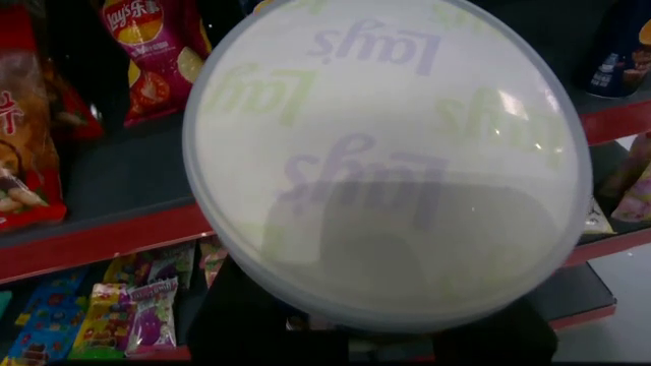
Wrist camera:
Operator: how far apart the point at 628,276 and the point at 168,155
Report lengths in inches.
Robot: Approximately 58 inches.
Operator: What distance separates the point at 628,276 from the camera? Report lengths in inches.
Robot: Estimated at 45 inches.
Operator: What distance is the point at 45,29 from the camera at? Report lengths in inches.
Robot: 18 inches from the camera.
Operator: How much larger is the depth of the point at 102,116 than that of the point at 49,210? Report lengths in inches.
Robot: 5 inches.
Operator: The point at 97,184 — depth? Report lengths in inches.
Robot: It's about 16 inches away.
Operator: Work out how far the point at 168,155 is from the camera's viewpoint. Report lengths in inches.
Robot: About 16 inches from the camera.
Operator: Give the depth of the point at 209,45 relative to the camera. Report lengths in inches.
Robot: 19 inches or so.
